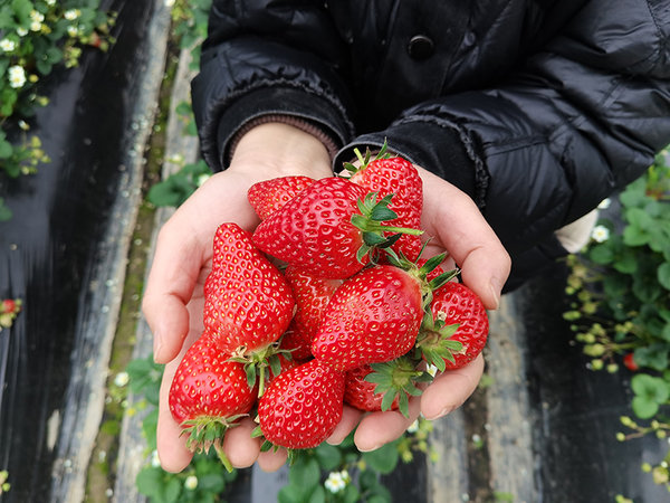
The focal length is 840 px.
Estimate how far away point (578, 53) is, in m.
0.48
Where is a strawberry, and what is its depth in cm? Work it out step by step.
Position in the image: (327, 228)
Edge pixels: (254, 241), (419, 230)
Size in the image = √((419 − 254)² + (241 − 230)²) = 165 px
Physical size ≈ 8.0 cm
Distance from the camera = focal length × physical size ÷ size in the image = 840 × 8.0 ÷ 165 = 40.7 cm
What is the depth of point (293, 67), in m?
0.52
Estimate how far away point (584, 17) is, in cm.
47.5
